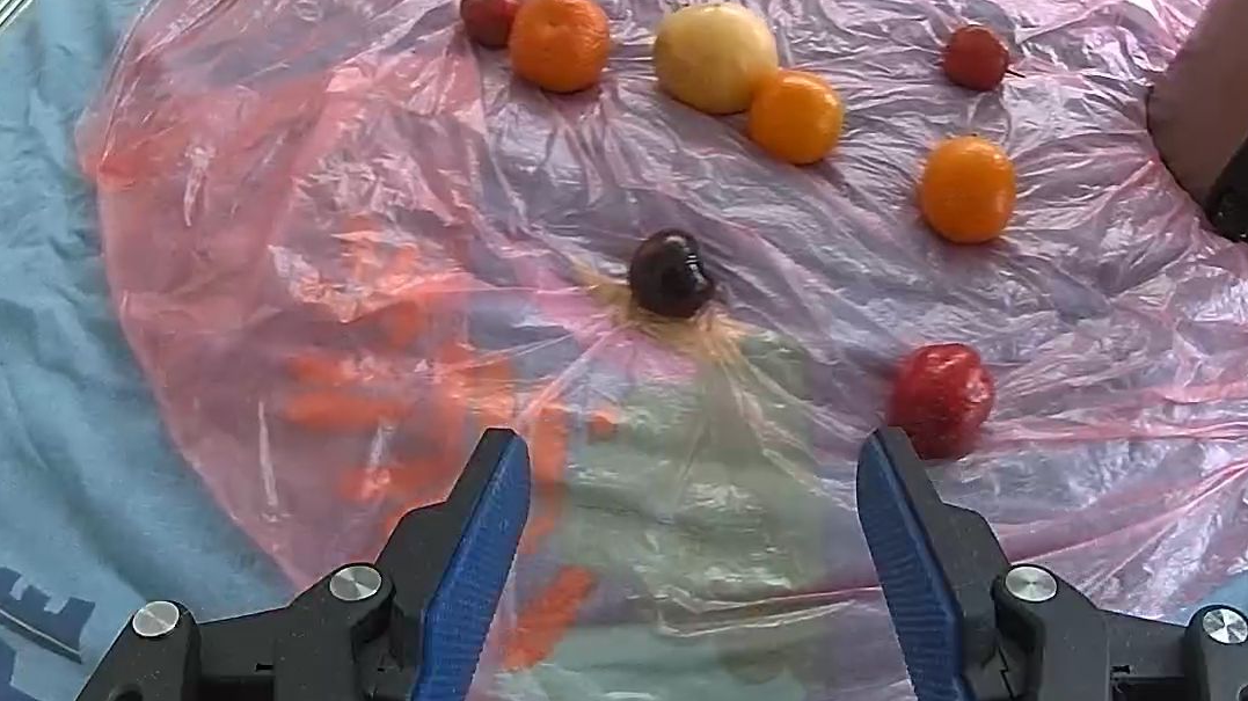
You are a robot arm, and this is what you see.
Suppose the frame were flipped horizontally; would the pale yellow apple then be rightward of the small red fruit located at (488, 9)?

no

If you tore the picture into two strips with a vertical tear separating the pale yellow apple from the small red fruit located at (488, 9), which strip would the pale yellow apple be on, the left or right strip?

right

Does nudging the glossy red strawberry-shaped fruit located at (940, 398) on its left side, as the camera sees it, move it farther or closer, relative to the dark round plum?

farther

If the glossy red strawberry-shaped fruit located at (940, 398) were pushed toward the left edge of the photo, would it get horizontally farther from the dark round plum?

no

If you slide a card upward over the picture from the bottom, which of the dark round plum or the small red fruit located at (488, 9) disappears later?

the small red fruit

